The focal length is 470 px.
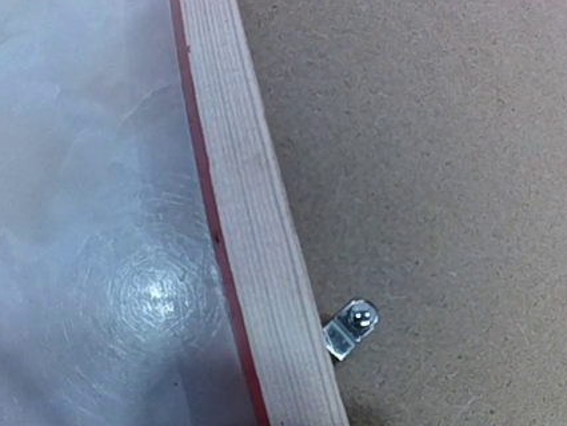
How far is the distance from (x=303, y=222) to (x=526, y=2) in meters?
0.134

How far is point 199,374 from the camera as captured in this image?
0.101 m

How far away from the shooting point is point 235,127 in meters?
0.104

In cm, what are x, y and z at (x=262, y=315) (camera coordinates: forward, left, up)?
(9.2, 0.4, -2.0)

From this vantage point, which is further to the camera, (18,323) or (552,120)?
(552,120)

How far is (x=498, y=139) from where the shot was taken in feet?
0.428

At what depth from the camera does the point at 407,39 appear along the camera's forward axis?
0.451ft

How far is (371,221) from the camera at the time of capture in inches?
4.54

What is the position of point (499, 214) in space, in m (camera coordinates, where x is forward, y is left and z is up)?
(0.122, -0.060, 0.000)

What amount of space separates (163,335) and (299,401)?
35 millimetres

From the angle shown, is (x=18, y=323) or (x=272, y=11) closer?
(x=18, y=323)

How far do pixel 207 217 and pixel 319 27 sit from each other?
2.70 inches

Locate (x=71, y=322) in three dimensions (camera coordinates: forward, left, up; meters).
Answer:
(0.099, 0.049, -0.025)

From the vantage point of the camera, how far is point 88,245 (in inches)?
4.13

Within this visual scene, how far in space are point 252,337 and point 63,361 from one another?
4.5 cm

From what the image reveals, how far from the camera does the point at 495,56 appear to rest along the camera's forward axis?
0.142 meters

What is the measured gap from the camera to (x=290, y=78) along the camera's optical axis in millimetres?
125

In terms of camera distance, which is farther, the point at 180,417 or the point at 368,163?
the point at 368,163

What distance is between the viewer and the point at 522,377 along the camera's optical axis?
0.108 m

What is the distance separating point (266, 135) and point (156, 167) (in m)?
0.030

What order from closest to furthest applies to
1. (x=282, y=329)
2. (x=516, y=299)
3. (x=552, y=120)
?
(x=282, y=329) < (x=516, y=299) < (x=552, y=120)

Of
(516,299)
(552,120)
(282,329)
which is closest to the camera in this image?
(282,329)
